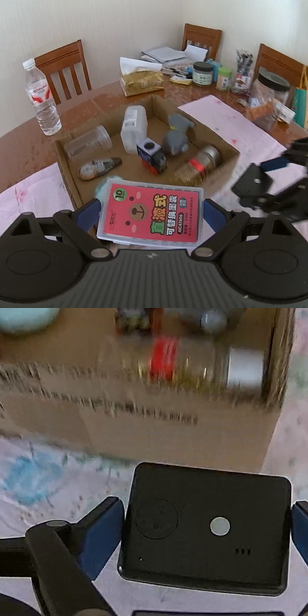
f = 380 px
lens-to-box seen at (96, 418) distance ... 19.7 centimeters
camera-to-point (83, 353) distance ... 26.8 centimeters
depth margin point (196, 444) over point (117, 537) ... 6.2 centimeters
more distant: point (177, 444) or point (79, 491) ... point (79, 491)
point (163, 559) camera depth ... 13.0 centimeters
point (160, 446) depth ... 20.5 centimeters
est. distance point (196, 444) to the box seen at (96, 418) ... 5.2 centimeters
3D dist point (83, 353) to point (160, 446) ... 10.8 centimeters
